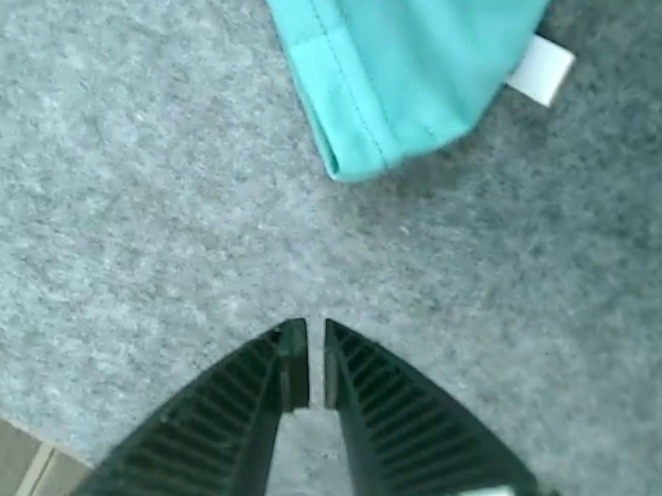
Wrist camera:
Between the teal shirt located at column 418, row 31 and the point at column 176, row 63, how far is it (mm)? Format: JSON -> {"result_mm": 71}
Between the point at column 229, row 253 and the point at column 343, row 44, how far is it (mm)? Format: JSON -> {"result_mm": 73}
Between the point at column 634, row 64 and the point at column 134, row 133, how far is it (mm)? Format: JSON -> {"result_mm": 144}
